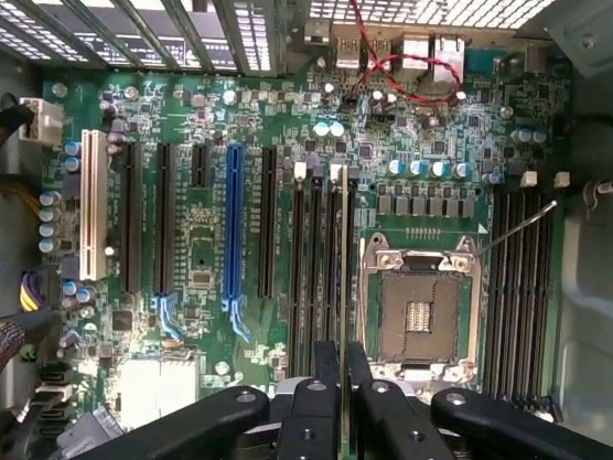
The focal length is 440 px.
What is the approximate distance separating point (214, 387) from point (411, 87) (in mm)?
219

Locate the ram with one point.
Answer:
(344,259)

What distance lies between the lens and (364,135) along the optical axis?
0.26 m

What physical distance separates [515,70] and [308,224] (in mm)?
156

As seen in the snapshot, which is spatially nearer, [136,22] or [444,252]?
[136,22]

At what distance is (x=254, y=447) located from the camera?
0.10m

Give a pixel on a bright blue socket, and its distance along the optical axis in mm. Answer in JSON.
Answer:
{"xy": [234, 237], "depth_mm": 254}

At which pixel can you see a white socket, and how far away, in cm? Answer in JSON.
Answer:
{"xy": [92, 214], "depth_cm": 24.1}

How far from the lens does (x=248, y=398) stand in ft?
0.34

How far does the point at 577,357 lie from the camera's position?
0.26 meters

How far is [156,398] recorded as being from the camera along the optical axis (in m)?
0.26

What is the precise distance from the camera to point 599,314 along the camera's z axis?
24.6cm

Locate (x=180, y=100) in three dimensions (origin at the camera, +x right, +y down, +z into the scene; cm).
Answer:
(-7.5, -7.7, 25.7)

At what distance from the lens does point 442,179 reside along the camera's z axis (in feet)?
0.88

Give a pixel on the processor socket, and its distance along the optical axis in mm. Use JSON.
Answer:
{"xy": [415, 308], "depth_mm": 269}

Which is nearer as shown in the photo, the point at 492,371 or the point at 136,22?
the point at 136,22

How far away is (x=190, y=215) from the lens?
26.0cm

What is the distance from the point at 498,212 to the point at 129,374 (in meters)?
0.24

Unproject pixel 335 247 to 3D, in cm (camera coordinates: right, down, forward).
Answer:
(1.8, 1.1, 26.2)

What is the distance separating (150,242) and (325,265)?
0.11 meters
